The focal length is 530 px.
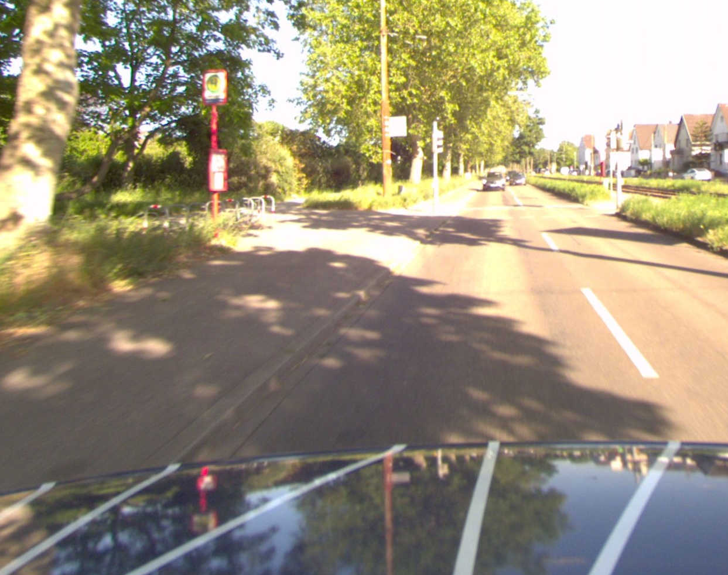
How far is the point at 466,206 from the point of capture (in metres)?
24.6

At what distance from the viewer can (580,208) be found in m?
22.3

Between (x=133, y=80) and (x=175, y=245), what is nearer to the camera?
(x=175, y=245)

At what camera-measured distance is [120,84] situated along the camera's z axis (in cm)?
1839

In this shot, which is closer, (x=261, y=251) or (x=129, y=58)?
(x=261, y=251)

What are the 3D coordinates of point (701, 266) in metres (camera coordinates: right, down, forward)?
(5.76, -0.23, 8.24)

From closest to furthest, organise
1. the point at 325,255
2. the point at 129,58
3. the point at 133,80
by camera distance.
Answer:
1. the point at 325,255
2. the point at 129,58
3. the point at 133,80

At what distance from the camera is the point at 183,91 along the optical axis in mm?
20961

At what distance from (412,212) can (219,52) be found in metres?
8.65

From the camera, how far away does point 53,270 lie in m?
7.24

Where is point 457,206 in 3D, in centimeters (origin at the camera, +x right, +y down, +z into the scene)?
(411, -344, 2302)

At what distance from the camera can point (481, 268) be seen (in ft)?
29.4

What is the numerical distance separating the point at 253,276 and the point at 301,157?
24.3 meters

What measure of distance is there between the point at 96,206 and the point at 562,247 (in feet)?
44.1

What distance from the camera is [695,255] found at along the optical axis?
30.1 feet

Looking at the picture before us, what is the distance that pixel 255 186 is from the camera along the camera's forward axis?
75.9 ft

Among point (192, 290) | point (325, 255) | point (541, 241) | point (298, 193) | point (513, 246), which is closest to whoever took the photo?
point (192, 290)

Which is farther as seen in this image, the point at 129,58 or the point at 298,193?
the point at 298,193

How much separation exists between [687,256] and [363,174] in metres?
32.1

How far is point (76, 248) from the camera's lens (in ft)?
26.1

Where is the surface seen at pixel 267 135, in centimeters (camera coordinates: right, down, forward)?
(-433, -714, 2592)

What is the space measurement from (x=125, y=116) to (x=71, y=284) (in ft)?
56.5

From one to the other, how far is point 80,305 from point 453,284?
4452 mm
